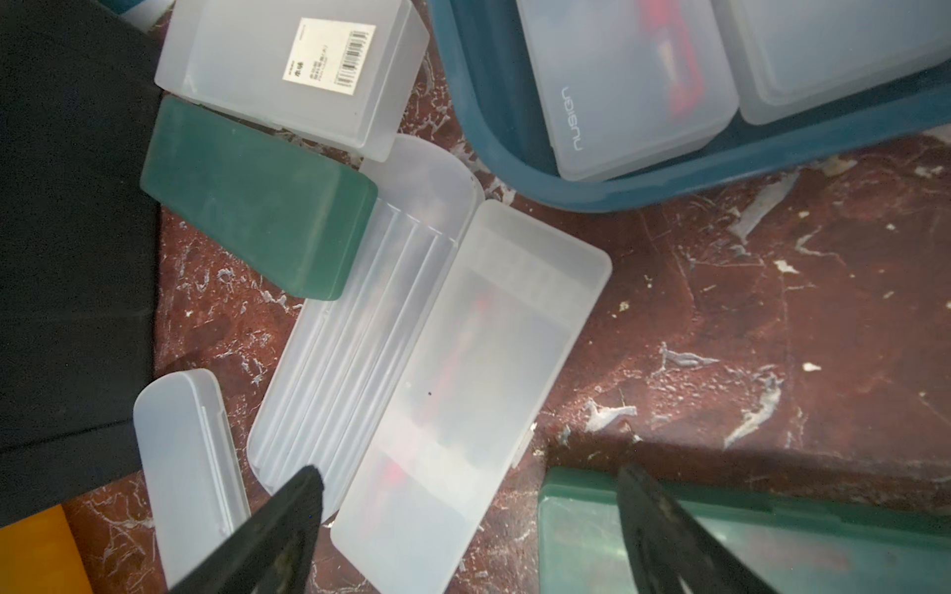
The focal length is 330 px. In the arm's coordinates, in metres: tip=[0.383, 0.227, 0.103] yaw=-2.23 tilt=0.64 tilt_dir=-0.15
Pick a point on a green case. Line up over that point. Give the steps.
Green case: pixel (272, 199)
Going straight down, the gripper lands at: (515, 421)
Gap right in the image ≈ -0.128 m
Gap up in the image ≈ 0.103 m
Image right, in the arm's axes = (cos(yaw), sin(yaw)) = (cos(-2.23), sin(-2.23)) = (-0.612, -0.790)
Image up, in the arm's axes = (-sin(yaw), cos(yaw)) = (0.790, -0.612)
Move = gap right · image right + gap up · image up = -0.128 · (-0.612, -0.790) + 0.103 · (0.790, -0.612) = (0.160, 0.038) m
Target = tip + move = (0.383, 0.227) + (0.160, 0.038) = (0.543, 0.265) m
Length of the move = √(0.160² + 0.038²) = 0.164 m
Lined up before moving (within 0.02 m)? 0.164 ≥ 0.02, so no
